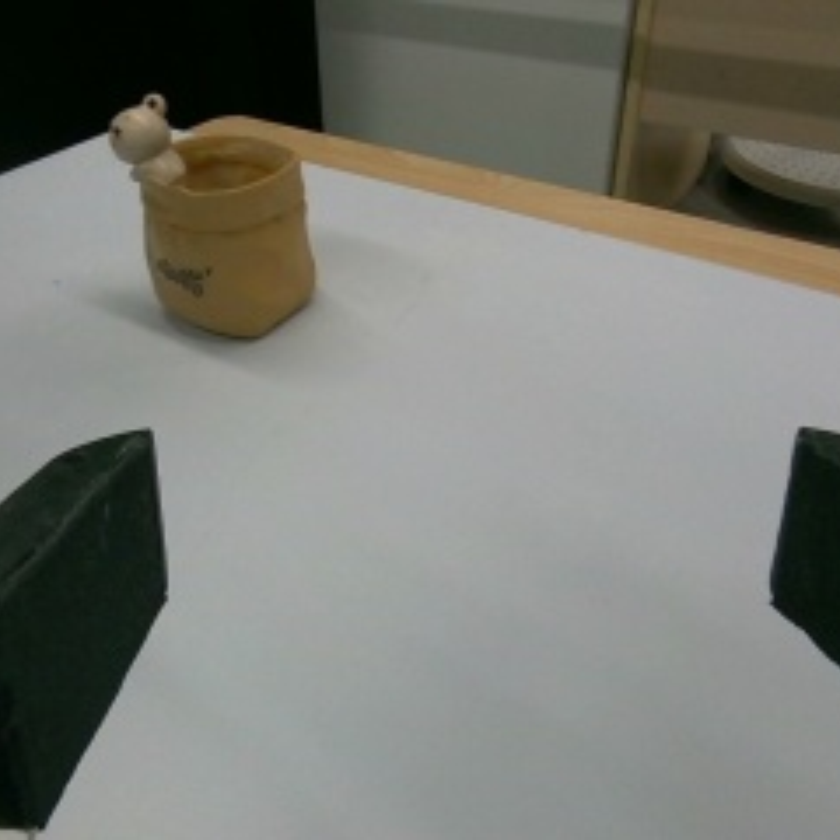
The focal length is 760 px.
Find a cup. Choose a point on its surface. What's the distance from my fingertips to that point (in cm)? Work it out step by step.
Where the fingertips would meet: pixel (461, 463), depth ~ 11.2 cm
Cup: pixel (225, 239), depth ~ 33.7 cm
Ahead = object depth - fingertip depth = 33.7 - 11.2 = 22.5 cm
Right of the fingertips ~ -8.7 cm
Down from the fingertips ~ -8.6 cm
Straight-line distance = sqrt(ahead**2 + right**2 + down**2) = sqrt(22.5**2 + (-8.7)**2 + (-8.6)**2) = 25.6 cm
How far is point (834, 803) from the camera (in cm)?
19.4
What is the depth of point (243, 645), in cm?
23.8
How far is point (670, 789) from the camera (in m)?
0.199
